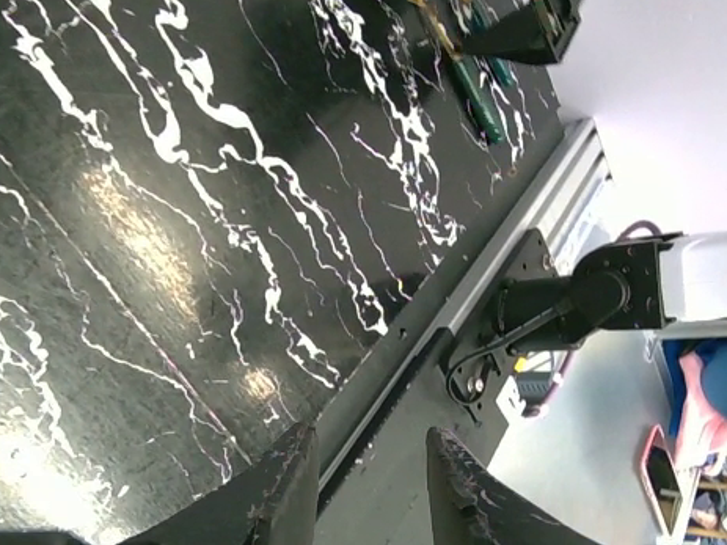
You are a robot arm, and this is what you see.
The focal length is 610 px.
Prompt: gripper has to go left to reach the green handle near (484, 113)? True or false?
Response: False.

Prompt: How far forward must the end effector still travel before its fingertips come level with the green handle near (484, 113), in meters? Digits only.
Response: 0.415

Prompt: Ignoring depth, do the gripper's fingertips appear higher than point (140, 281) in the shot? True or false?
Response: False.

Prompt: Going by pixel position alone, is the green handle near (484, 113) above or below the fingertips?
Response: Above.

